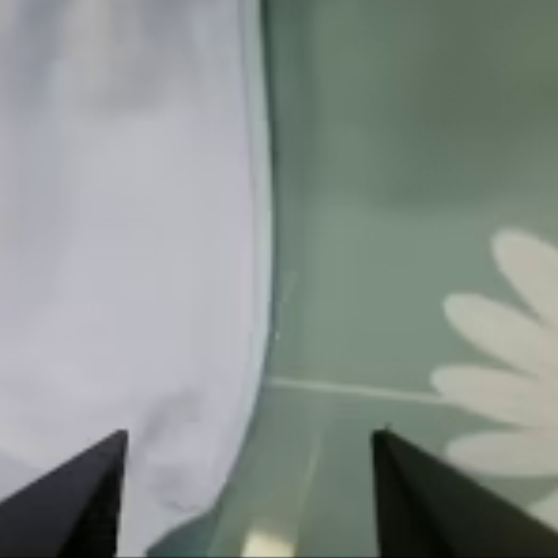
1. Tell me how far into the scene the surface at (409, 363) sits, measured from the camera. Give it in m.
~0.219 meters
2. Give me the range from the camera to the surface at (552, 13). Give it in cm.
~16.2 centimeters
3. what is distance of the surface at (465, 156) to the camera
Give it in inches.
~7.2 inches
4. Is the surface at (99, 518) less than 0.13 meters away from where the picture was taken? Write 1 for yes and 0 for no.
0
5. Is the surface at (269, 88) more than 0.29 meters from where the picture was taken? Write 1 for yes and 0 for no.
0
